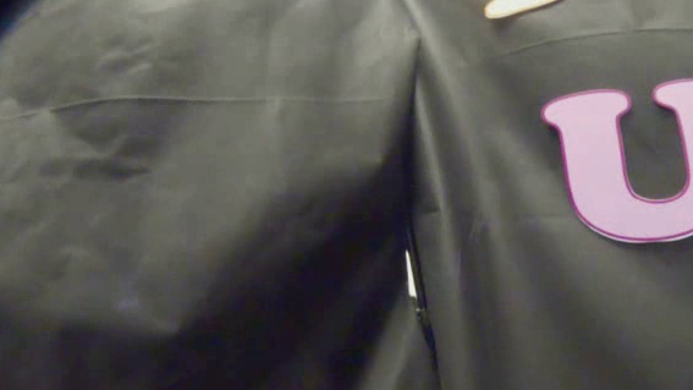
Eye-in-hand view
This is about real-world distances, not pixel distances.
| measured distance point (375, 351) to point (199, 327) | 18.8 centimeters. |
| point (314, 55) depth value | 44.4 centimeters. |
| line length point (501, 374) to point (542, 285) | 11.5 centimeters. |
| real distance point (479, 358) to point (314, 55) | 42.4 centimeters. |
